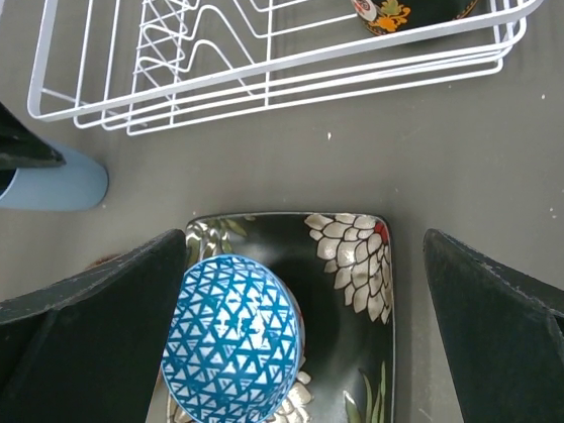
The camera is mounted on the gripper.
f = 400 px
Vertical direction of the blue mosaic bowl near [231, 352] from the rack near [250, 28] in the frame: down
Compared with the rack near [250, 28], the blue mosaic bowl near [231, 352] is, in distance from the camera, closer.
Left/right direction to push the black floral plate near [331, 258] to the blue mosaic bowl near [231, 352]: left.
In image terms, the vertical direction the blue mosaic bowl near [231, 352] must move to reach the black floral plate near [331, 258] is up.
